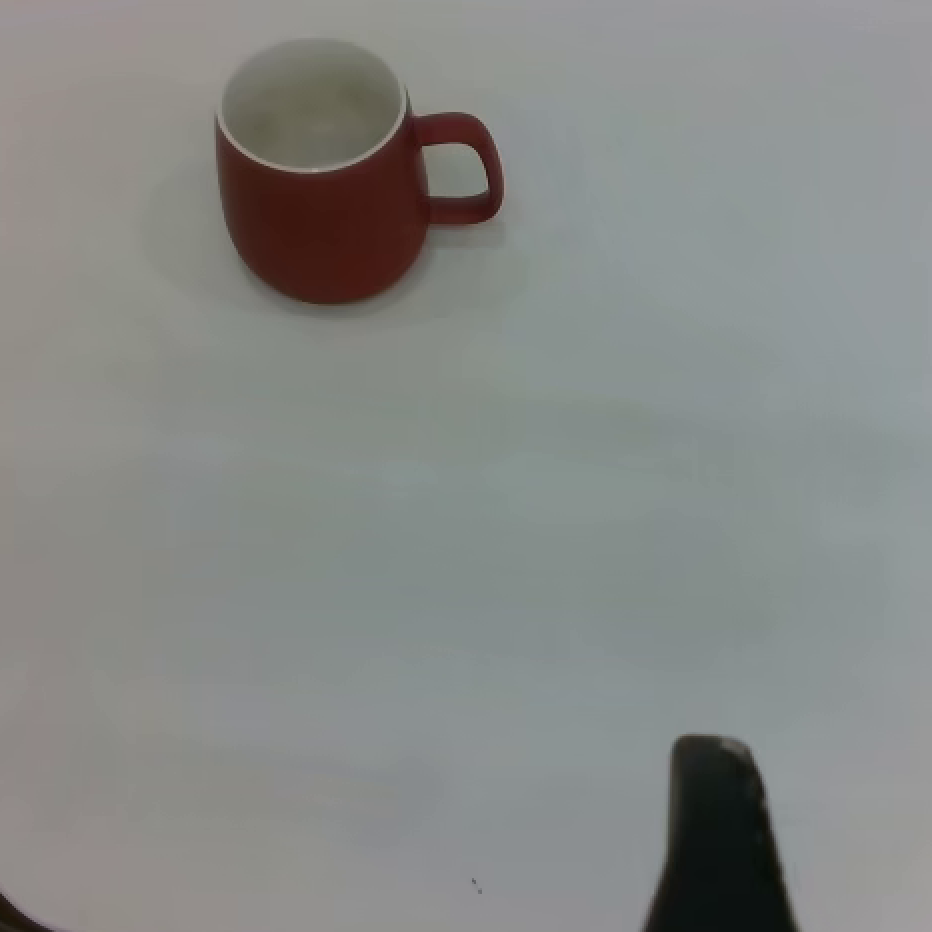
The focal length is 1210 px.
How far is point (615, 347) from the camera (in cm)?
57.2
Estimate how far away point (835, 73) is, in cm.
66.2
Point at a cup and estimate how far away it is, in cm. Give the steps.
Position in the image: (321, 175)
Endpoints: (266, 50), (412, 265)
Apparent size = sqrt((412 - 266)^2 + (265 - 50)^2) = 260 px
Physical size: about 11.2 cm
Distance from the camera = focal length * physical size / apparent size = 1210 * 11.2 / 260 = 52.1 cm
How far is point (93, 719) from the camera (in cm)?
47.8
